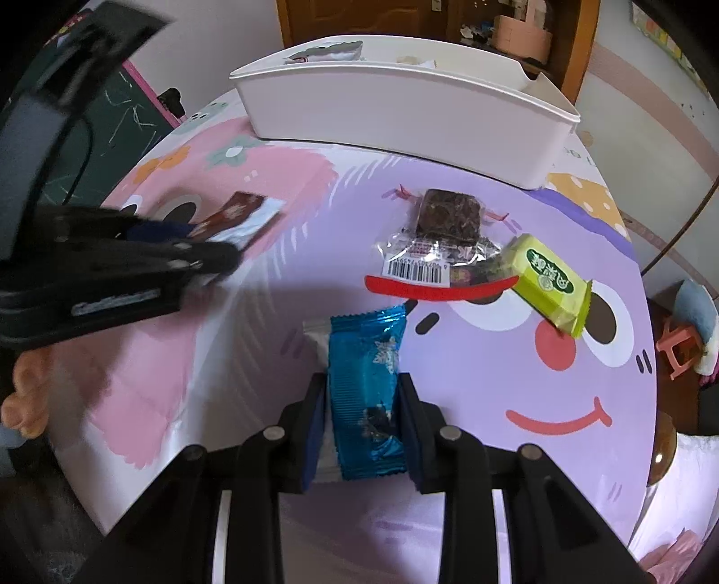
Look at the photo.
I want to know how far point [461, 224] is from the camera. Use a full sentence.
Measured from the camera, point [461, 224] is 6.0 inches away.
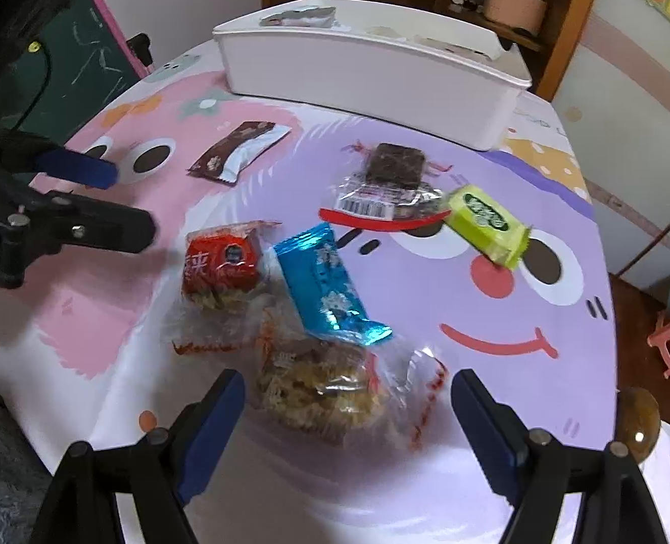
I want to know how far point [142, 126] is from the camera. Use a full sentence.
Measured from the camera, point [142, 126] is 11.0 inches away.
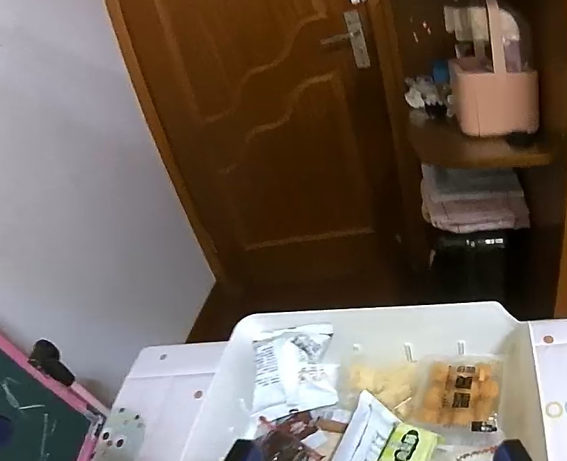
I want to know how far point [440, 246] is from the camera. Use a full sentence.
Measured from the camera, point [440, 246] is 43.5 inches away.
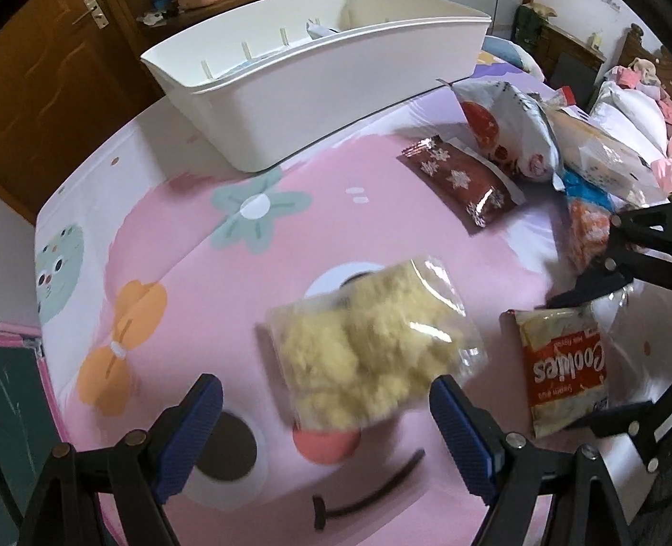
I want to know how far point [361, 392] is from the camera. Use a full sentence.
Measured from the camera, point [361, 392] is 4.6 inches away.
